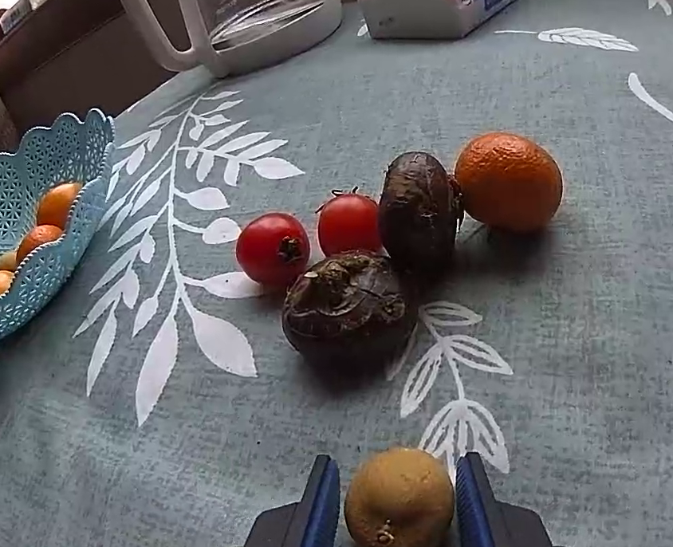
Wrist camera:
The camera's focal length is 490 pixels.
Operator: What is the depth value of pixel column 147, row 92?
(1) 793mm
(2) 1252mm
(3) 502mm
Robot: 1
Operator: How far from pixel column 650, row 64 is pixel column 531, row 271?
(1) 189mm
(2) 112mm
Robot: 1
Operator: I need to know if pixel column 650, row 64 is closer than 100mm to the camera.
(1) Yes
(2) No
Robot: 2
